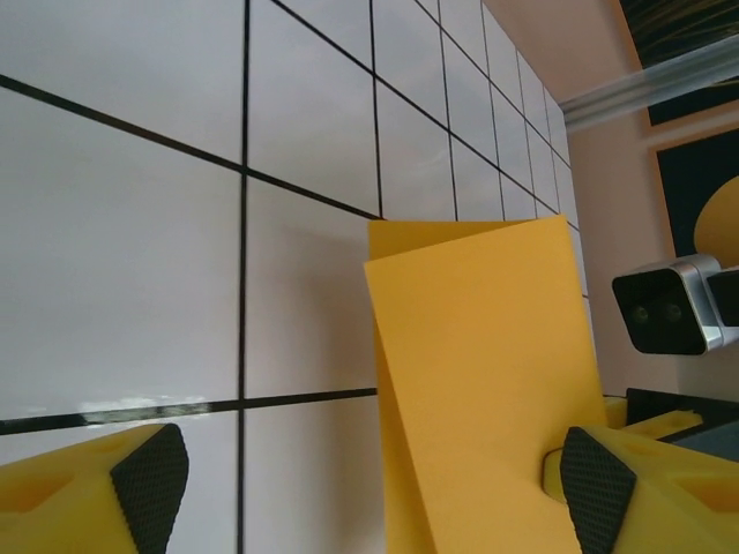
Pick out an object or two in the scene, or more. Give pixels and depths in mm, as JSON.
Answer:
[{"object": "sheet", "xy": [485, 369], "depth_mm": 166}]

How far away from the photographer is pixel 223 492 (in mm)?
170

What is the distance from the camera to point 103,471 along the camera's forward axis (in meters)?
0.071

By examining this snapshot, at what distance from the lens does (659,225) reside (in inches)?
26.59

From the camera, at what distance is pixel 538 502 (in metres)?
0.167

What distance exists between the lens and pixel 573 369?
0.173 m

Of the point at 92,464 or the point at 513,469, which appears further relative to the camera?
the point at 513,469

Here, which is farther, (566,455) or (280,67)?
(280,67)

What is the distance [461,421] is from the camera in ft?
0.536

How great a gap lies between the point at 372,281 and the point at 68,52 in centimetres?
12.7

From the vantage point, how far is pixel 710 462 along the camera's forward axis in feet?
0.238

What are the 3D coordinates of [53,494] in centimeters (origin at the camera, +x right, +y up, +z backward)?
(-4.7, -3.2, -6.7)

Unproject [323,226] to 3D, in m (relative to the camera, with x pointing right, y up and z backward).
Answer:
(-0.022, 0.027, -0.236)

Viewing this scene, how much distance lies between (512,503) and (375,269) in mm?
98

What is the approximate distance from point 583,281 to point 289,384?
58.5 cm

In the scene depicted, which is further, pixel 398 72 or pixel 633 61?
pixel 633 61

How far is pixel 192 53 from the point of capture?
0.189 meters

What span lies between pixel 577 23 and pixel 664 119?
0.241m
